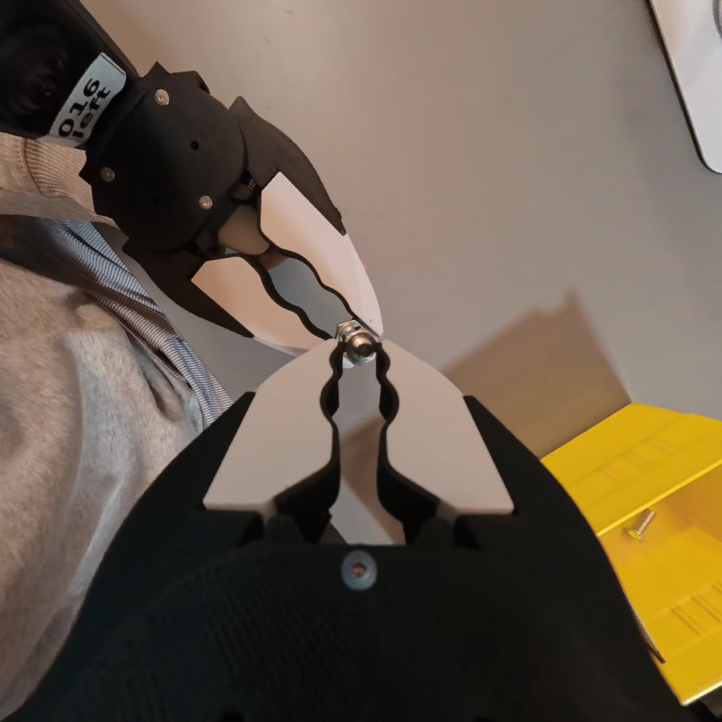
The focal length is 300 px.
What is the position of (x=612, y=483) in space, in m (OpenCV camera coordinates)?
(0.206, 0.101, 0.248)

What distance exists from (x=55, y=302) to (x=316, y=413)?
307 millimetres

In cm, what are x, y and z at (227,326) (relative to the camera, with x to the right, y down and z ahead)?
(-6.8, -1.8, 15.5)

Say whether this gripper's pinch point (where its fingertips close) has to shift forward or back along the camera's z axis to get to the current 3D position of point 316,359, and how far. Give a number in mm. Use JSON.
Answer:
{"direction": "back", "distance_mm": 33}

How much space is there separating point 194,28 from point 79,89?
20.6 cm

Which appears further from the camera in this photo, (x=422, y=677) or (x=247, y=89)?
(x=247, y=89)

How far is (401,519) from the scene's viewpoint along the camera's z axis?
0.075 m

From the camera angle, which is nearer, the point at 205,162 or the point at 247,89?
the point at 205,162

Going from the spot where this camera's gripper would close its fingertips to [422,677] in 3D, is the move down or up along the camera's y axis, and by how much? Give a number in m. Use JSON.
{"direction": "down", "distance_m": 0.049}

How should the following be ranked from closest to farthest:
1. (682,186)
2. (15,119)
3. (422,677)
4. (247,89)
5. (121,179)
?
(422,677), (15,119), (121,179), (247,89), (682,186)

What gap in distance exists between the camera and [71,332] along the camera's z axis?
0.246 meters

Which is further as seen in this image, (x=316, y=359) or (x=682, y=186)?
(x=682, y=186)

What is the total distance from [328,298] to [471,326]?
0.453 ft

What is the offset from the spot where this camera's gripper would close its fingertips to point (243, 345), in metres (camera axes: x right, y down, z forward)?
(-0.107, -0.008, 0.132)

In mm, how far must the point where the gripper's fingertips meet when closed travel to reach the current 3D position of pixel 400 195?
183

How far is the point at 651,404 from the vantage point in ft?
1.053

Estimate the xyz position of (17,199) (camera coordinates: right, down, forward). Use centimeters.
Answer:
(-23.6, -11.0, 20.8)

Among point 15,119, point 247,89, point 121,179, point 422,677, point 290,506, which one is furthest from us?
point 247,89

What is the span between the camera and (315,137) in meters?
0.248

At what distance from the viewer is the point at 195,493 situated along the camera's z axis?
66 mm

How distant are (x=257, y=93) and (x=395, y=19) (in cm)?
12.2

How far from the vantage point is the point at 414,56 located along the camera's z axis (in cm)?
24.2

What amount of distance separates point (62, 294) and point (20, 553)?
0.206 m

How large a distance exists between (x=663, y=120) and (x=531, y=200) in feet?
0.428

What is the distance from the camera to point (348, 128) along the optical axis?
0.249 metres

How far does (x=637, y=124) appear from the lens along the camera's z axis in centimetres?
26.5

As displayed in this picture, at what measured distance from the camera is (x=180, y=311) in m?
0.268
